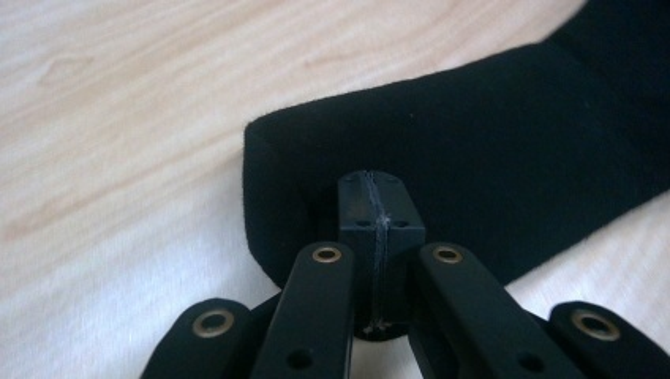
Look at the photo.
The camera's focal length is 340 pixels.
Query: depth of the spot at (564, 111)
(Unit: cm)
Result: about 12.0 cm
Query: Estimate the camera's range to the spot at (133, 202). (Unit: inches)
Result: about 4.5 in
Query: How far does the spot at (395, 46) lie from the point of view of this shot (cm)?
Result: about 15.3 cm
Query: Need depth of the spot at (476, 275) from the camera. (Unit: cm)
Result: about 6.5 cm
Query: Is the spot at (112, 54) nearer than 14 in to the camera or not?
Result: yes
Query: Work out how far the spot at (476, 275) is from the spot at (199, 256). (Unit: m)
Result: about 0.080 m
